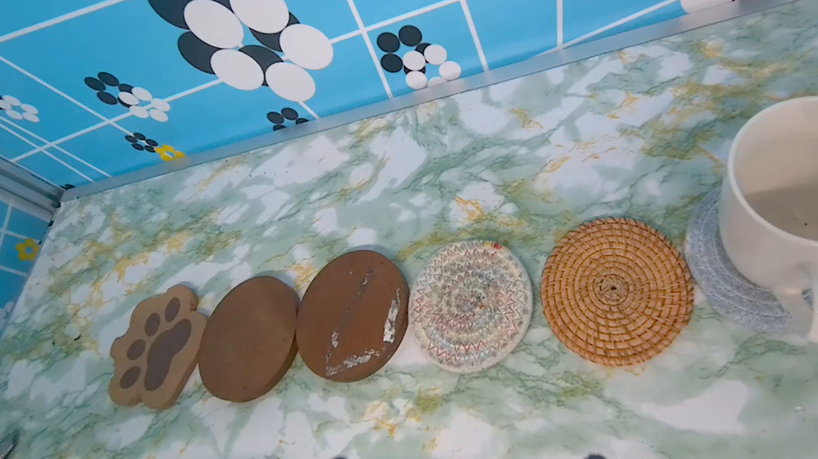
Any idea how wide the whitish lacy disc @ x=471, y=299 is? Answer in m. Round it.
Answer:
Close to 0.10 m.
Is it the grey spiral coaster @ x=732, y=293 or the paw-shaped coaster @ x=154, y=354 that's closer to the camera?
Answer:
The grey spiral coaster is closest.
